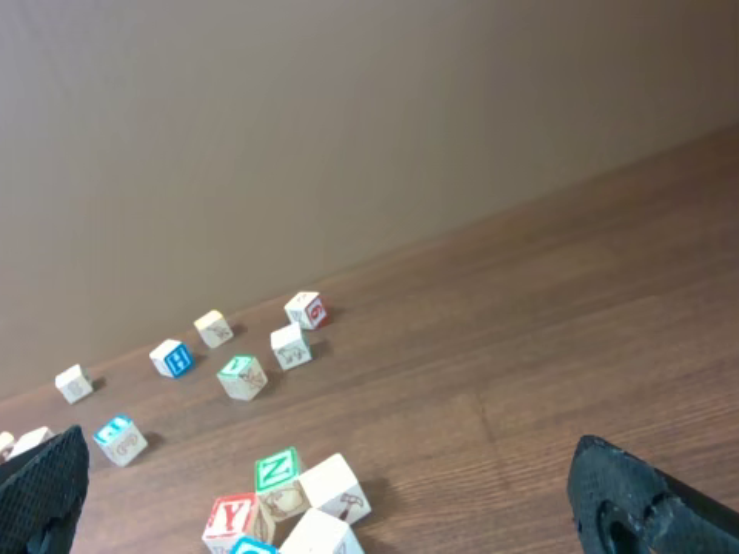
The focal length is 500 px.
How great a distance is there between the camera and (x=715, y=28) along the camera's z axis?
0.569 metres

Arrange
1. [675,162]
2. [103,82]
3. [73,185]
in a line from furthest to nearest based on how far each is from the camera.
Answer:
[675,162] > [73,185] > [103,82]

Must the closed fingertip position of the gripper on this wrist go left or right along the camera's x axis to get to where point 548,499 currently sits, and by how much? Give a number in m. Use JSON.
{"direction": "right", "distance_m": 0.107}

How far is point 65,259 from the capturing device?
582mm

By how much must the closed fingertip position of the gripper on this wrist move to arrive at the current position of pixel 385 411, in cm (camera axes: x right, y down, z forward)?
(2.0, 6.9, 29.3)

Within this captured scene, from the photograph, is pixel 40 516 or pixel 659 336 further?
pixel 659 336

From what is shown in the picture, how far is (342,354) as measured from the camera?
1.560ft

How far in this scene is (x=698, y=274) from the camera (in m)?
0.409

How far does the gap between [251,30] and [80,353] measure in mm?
469

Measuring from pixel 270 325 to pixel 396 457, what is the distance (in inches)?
10.83

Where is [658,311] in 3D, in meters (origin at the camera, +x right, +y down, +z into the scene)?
(0.214, 0.026, 0.389)

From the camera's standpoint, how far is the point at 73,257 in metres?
0.582

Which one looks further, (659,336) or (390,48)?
(390,48)

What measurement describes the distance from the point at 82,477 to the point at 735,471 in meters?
0.303

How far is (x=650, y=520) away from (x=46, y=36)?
2.015 ft

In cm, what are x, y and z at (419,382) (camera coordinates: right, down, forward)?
(3.9, 8.4, 40.5)

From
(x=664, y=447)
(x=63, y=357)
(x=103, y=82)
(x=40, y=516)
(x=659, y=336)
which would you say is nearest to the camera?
(x=40, y=516)

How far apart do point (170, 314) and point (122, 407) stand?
0.143 meters

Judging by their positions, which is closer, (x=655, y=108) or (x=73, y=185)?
(x=73, y=185)

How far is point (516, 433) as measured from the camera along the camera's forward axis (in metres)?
0.330

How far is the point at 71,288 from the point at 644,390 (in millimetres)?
615

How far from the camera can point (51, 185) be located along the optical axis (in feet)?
1.776

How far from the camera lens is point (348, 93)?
1.783 feet

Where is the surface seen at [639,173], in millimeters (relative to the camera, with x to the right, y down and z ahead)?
(311, -120, 601)

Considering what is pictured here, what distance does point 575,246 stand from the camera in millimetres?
506

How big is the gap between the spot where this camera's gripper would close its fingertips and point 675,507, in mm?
55

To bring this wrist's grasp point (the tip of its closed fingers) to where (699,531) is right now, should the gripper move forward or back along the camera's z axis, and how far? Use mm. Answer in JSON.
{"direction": "back", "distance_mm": 28}
